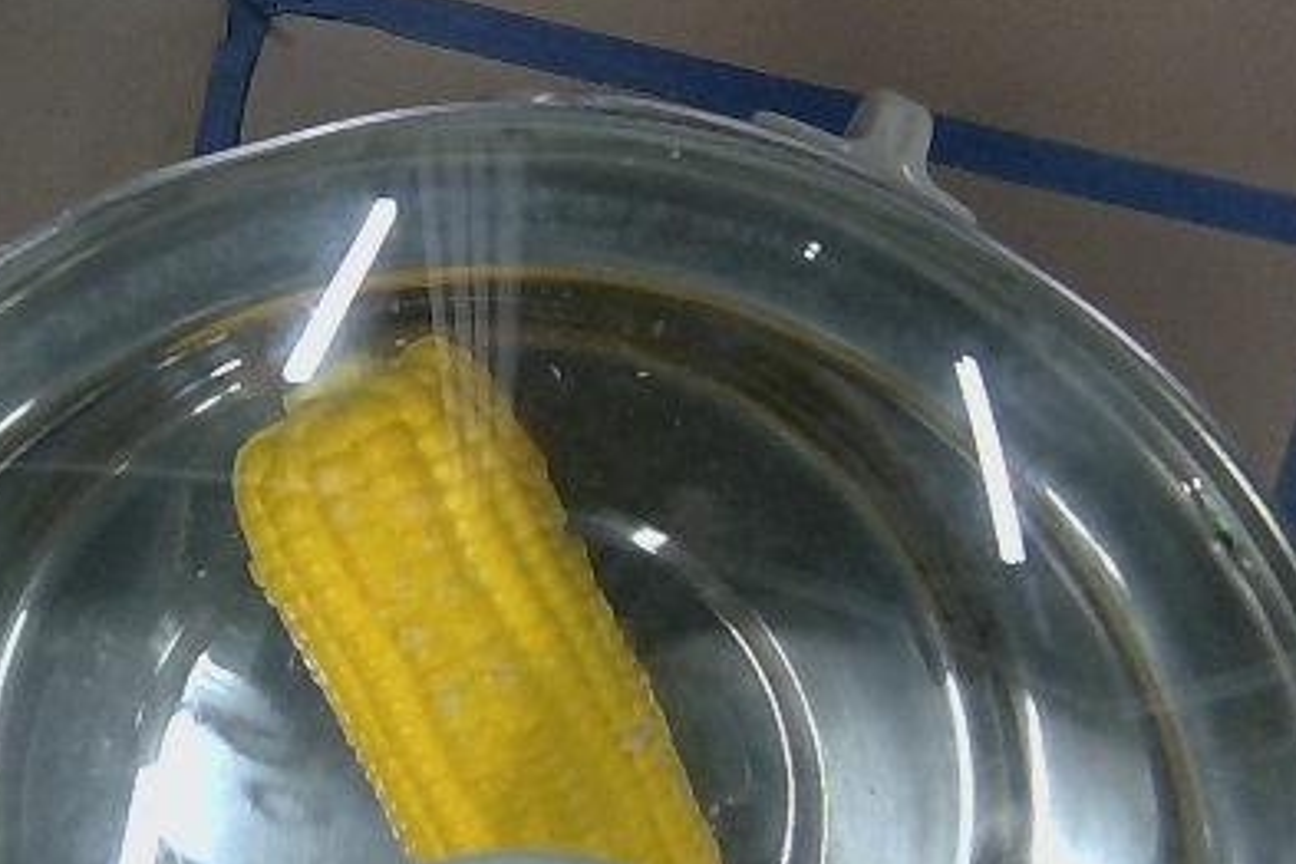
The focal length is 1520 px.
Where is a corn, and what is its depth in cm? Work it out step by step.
Location: (417, 558)
Endpoints: (347, 732), (607, 610)
Span in the image = sqrt((607 - 347)**2 + (732 - 610)**2) = 287 px
Physical span ~ 4.7 cm
Distance = focal length * physical span / span in the image = 1520 * 4.7 / 287 = 24.9 cm
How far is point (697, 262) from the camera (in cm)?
20.5
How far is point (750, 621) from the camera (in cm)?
29.3
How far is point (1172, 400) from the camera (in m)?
0.200
